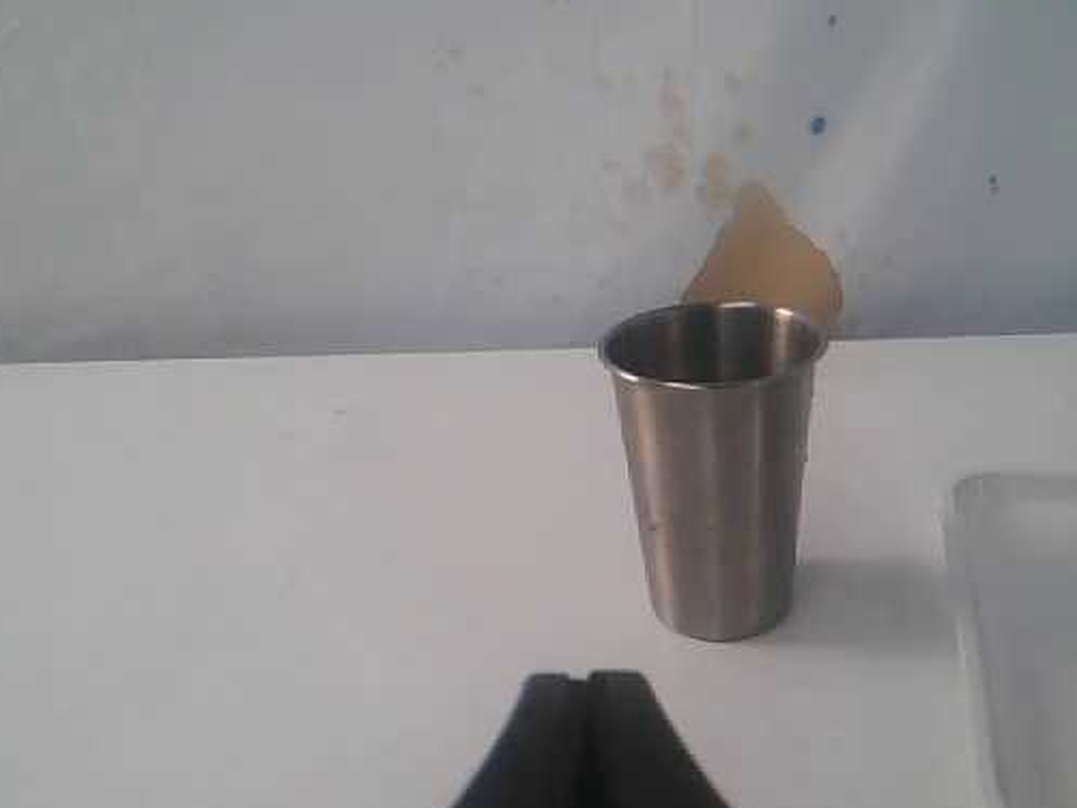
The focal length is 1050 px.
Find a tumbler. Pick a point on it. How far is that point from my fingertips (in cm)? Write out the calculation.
Where the fingertips would meet: pixel (580, 730), depth ≈ 12.0 cm
Tumbler: pixel (714, 465), depth ≈ 37.1 cm
Forward = object depth − fingertip depth = 37.1 − 12.0 = 25.1 cm
Right of the fingertips ≈ 5.1 cm
Down from the fingertips ≈ -2.6 cm
Distance = √(forward² + right² + down²) = √(25.1² + 5.1² + (-2.6)²) = 25.7 cm
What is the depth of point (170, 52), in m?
0.715
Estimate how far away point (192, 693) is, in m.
0.432
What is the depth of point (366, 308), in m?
0.787
